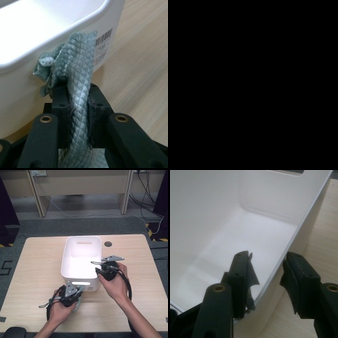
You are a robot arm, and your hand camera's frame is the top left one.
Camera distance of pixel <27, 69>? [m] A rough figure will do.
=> 0.08 metres
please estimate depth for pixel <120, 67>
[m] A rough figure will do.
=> 0.19 metres
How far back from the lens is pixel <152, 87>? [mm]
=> 178 millimetres
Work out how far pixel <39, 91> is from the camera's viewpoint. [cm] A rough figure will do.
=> 10 centimetres
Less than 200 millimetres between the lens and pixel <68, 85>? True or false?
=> true
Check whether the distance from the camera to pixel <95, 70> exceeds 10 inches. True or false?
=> false
